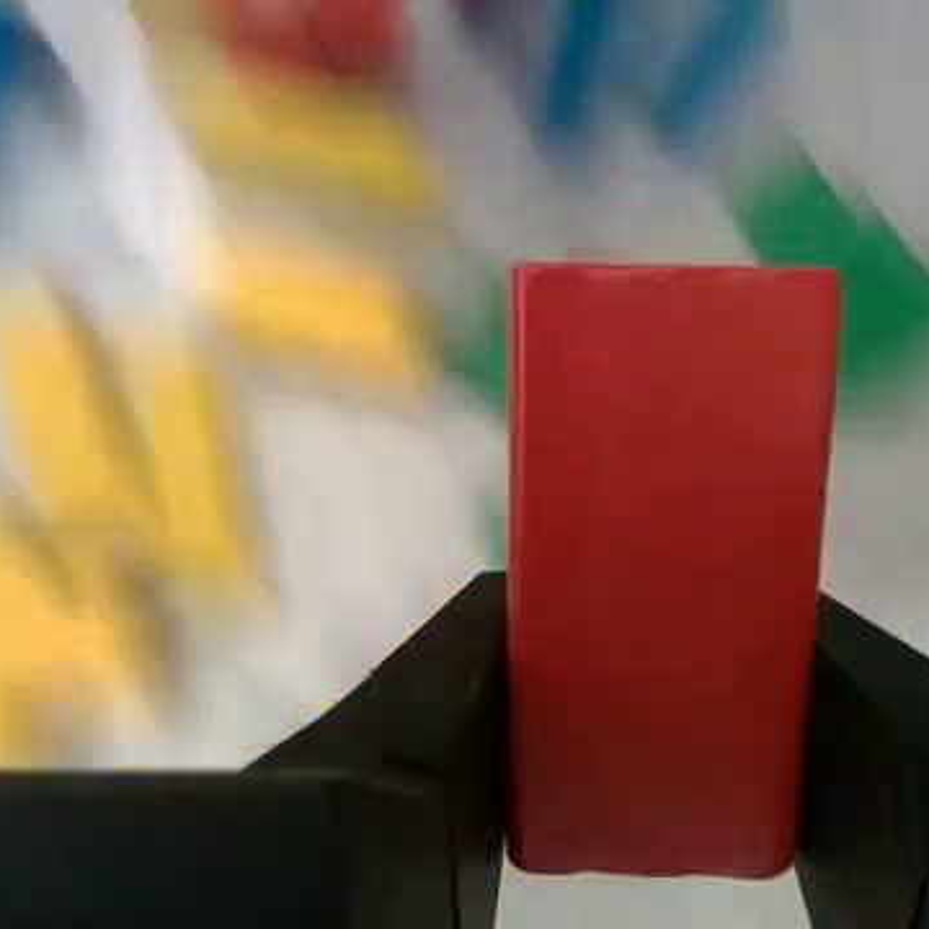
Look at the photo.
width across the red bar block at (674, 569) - 0.028 metres
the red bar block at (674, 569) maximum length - 0.058 metres
